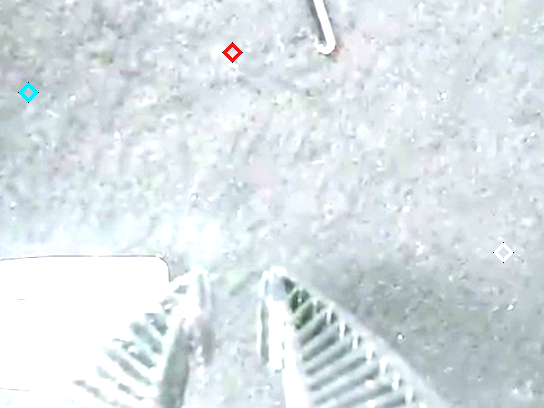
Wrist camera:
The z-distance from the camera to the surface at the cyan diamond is 16.7 centimetres.
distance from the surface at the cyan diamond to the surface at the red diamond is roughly 5.6 centimetres
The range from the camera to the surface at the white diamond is 17.5 centimetres.
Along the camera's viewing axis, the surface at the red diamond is 17.2 centimetres out.
